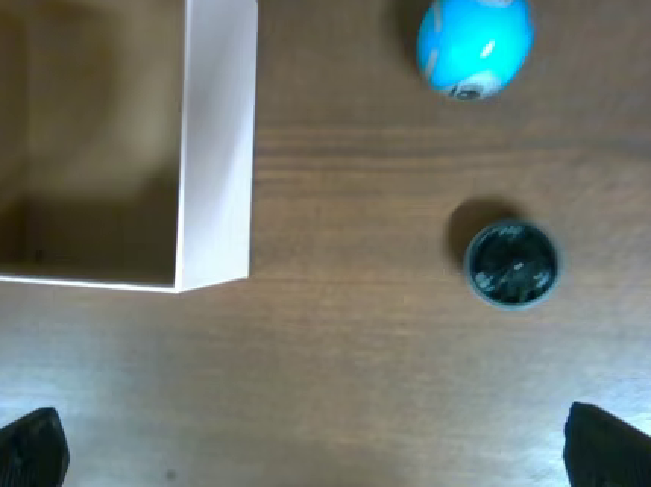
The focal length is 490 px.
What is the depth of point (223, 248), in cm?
29.3
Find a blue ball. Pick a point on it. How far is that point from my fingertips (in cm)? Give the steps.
Where the fingertips would meet: at (301, 435), depth ≈ 9.5 cm
Blue ball: at (477, 34), depth ≈ 24.8 cm
Forward = object depth - fingertip depth = 24.8 - 9.5 = 15.3 cm
Right of the fingertips ≈ 8.9 cm
Down from the fingertips ≈ -14.7 cm
Total distance = √(forward² + right² + down²) = √(15.3² + 8.9² + (-14.7)²) = 23.0 cm
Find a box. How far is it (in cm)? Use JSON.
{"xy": [72, 87], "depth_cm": 36.7}
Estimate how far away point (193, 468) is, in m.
0.358
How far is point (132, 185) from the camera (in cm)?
35.8
